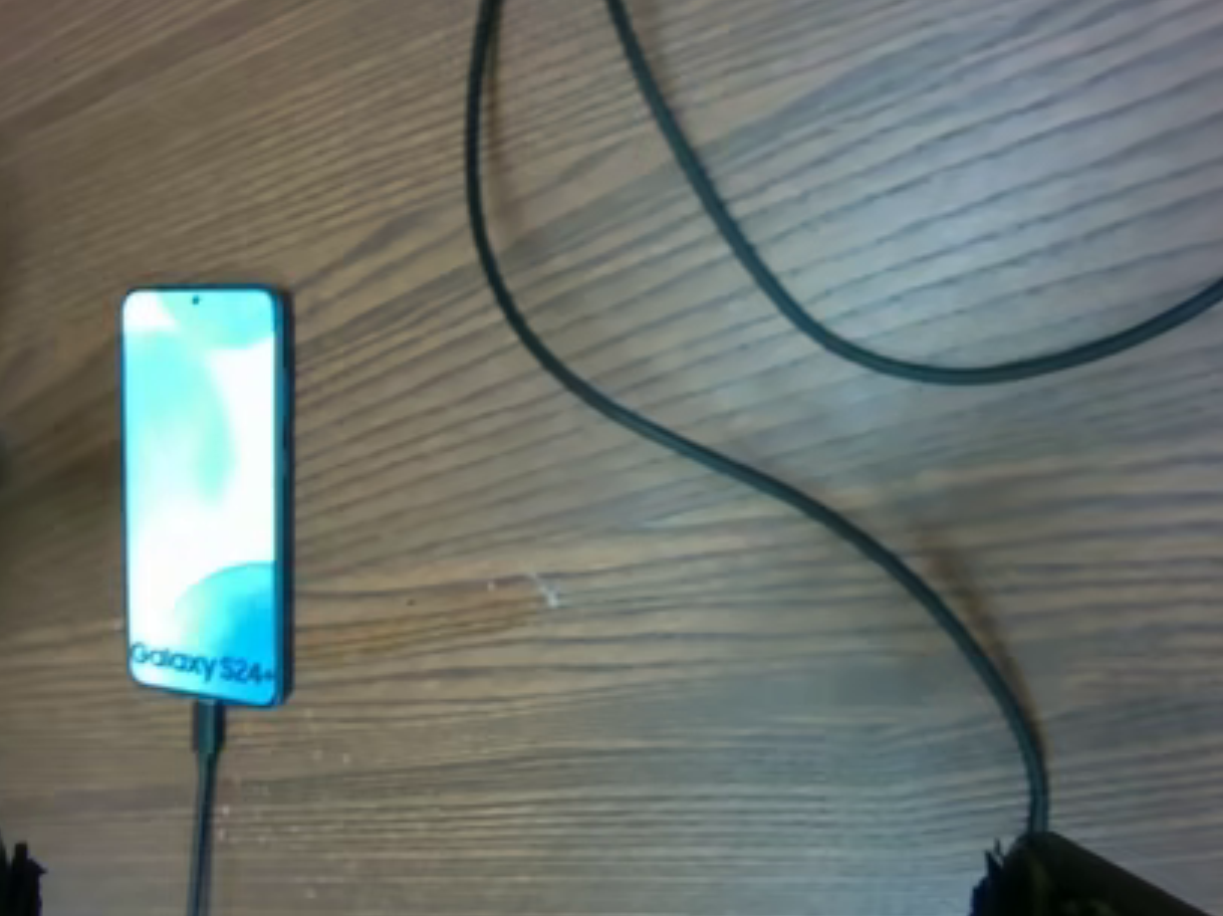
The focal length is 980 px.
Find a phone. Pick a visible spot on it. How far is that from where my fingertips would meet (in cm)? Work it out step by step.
Where the fingertips would meet: pixel (525, 880), depth ~ 9.5 cm
Phone: pixel (206, 332), depth ~ 36.3 cm
Ahead = object depth - fingertip depth = 36.3 - 9.5 = 26.8 cm
Right of the fingertips ~ -11.9 cm
Down from the fingertips ~ -10.5 cm
Total distance = sqrt(ahead**2 + right**2 + down**2) = sqrt(26.8**2 + (-11.9)**2 + (-10.5)**2) = 31.1 cm
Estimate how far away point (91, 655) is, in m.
0.412
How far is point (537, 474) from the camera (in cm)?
32.9
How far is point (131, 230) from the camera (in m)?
0.382
